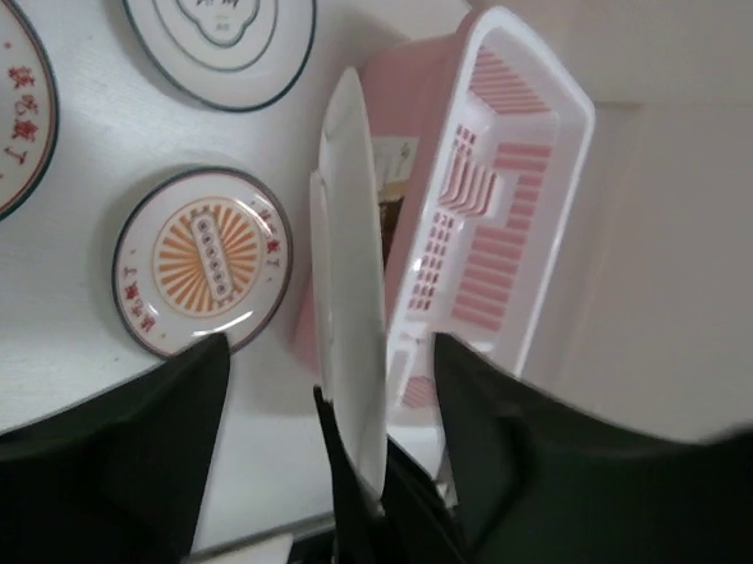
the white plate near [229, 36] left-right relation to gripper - Left
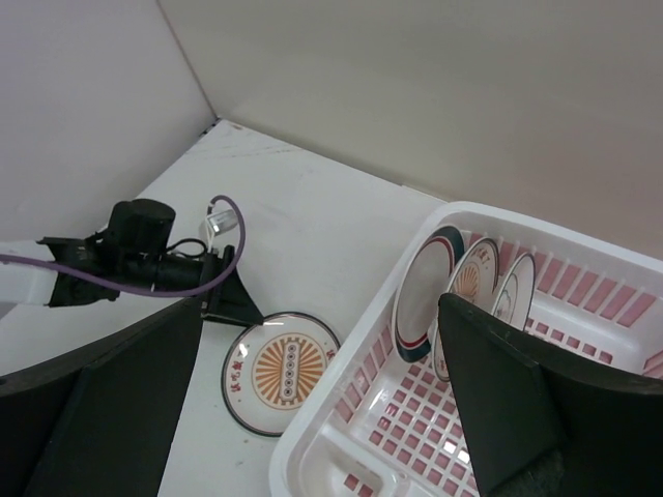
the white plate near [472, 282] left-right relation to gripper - Right
